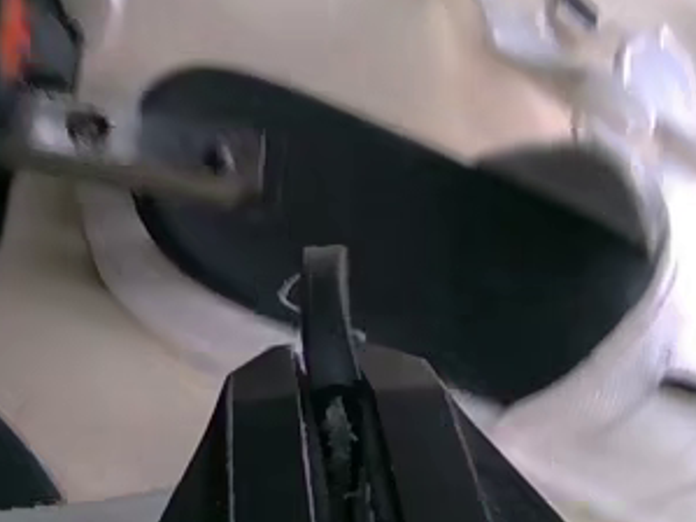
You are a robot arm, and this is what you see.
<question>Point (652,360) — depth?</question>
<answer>Maybe 22.3 cm.</answer>
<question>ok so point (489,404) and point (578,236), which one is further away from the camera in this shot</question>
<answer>That would be point (578,236).</answer>
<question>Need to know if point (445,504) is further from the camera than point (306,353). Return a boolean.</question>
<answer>False</answer>
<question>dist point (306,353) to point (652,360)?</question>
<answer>About 15.0 cm, straight-line.</answer>
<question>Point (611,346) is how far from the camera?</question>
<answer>It's 22.0 cm away.</answer>
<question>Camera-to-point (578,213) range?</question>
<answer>27.6 cm or so.</answer>
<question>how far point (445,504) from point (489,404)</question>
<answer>Roughly 15.8 cm in a straight line.</answer>
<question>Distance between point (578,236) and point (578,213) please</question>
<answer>roughly 0.7 cm</answer>
